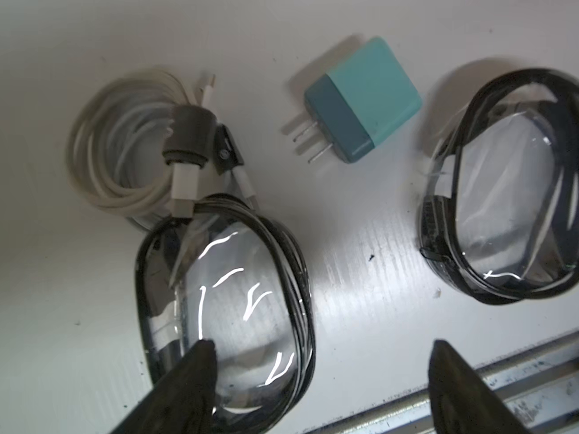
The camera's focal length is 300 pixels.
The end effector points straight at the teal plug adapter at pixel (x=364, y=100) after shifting 20 millimetres right and 59 millimetres up.
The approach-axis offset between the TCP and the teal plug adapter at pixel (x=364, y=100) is 79 millimetres.
